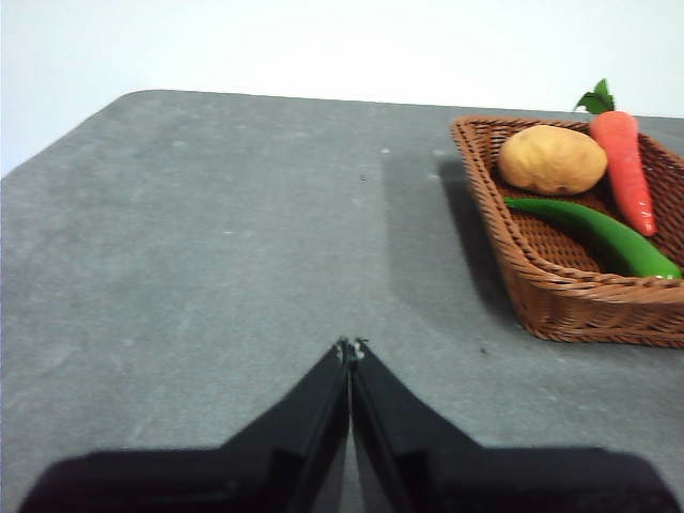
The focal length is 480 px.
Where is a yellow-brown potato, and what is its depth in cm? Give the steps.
Position in the image: (553, 159)
Edges: (499, 152), (606, 170)
Apparent size = sqrt((606 - 499)^2 + (170 - 152)^2) = 109 px
True size ≈ 9.4 cm
Depth = focal length * true size / apparent size = 480 * 9.4 / 109 = 41.4 cm
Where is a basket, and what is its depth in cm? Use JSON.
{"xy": [566, 294], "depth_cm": 25.5}
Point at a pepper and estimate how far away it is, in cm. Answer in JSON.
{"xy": [599, 234], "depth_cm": 35.8}
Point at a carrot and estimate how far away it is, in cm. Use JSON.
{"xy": [625, 172], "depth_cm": 42.7}
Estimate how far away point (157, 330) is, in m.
0.297
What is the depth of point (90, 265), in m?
0.349
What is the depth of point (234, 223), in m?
0.408
